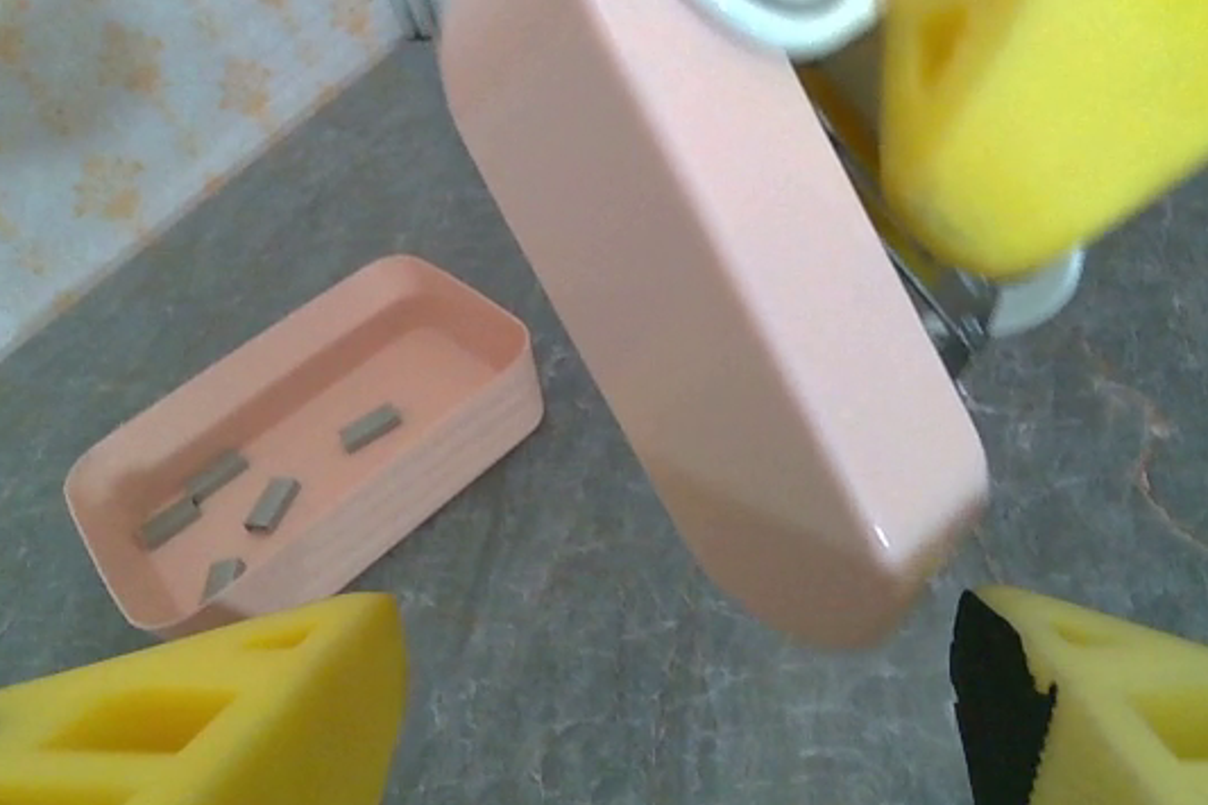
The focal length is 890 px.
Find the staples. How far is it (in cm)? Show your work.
Location: (273, 504)
Opposite edges: (255, 532), (288, 477)
Size in the image = √((288 - 255)² + (532 - 477)²) = 64 px
True size ≈ 2.6 cm
Depth = focal length × true size / size in the image = 890 × 2.6 / 64 = 36.2 cm
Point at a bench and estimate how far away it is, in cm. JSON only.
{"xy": [624, 735], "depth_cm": 28.3}
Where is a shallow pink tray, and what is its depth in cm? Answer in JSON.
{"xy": [431, 463], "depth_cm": 35.3}
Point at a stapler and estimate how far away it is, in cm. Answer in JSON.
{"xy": [692, 282], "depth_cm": 6.2}
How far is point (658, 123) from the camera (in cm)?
5.9
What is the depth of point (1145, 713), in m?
0.069
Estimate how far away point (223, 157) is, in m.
0.700
